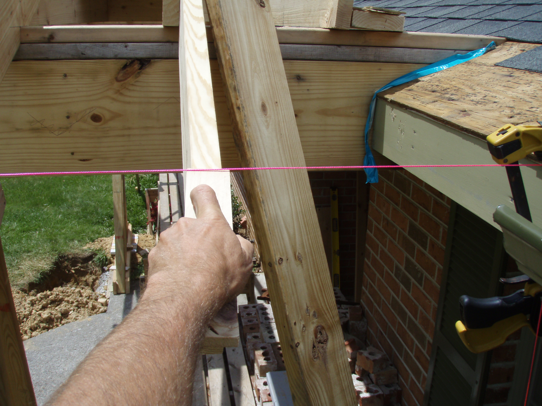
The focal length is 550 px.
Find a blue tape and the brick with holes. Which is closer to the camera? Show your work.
Blue tape: pixel (404, 80), depth ≈ 151.5 cm
Brick with holes: pixel (264, 359), depth ≈ 249.9 cm
Comparison: 151.5 < 249.9
Closer to the camera: blue tape
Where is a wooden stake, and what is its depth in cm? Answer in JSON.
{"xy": [120, 230], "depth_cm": 384.9}
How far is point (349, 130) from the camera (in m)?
1.527
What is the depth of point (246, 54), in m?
1.207
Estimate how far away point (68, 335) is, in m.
3.624
